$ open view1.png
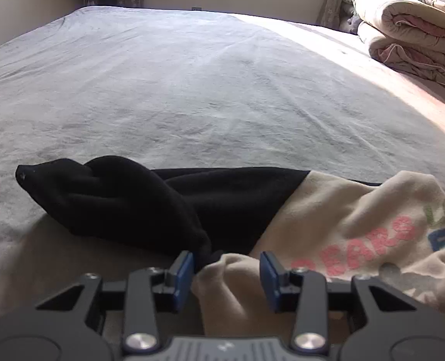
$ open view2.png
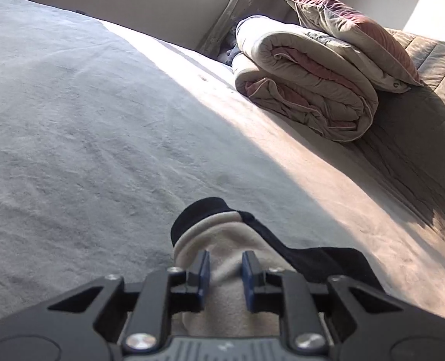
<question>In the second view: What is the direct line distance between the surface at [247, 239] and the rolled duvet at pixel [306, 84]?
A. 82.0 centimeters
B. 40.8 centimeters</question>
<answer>A</answer>
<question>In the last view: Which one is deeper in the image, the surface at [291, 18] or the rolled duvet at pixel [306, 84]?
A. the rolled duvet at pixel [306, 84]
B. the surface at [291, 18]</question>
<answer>B</answer>
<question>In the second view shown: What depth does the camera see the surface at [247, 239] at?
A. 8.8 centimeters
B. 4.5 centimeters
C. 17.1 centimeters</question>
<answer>C</answer>
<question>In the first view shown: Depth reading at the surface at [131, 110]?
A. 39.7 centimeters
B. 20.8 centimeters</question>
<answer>A</answer>
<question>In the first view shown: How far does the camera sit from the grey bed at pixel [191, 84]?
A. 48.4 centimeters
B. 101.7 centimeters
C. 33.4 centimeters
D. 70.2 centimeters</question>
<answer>A</answer>
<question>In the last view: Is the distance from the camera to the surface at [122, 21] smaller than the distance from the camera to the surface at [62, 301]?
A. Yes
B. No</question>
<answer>B</answer>
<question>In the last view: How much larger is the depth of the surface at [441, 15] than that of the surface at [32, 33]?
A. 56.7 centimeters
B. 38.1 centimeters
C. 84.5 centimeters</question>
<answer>B</answer>
